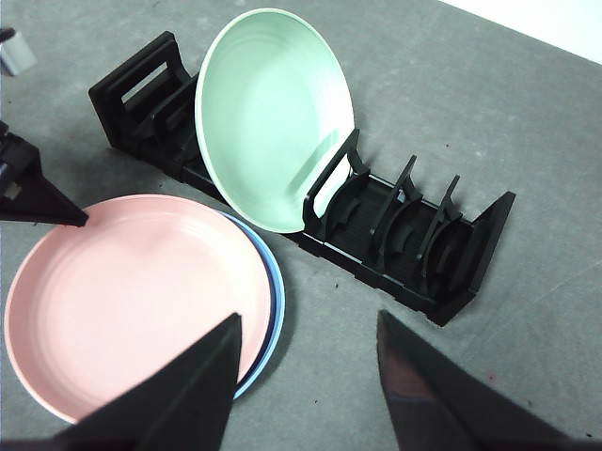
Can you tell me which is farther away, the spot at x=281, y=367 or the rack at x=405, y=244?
The rack at x=405, y=244.
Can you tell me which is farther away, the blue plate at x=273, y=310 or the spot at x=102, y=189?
The spot at x=102, y=189.
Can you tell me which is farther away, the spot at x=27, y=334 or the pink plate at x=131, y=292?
The pink plate at x=131, y=292.
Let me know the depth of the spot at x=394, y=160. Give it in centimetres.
50.6 cm.
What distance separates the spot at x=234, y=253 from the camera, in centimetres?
40.9 cm.
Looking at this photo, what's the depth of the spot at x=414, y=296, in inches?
15.5 in.
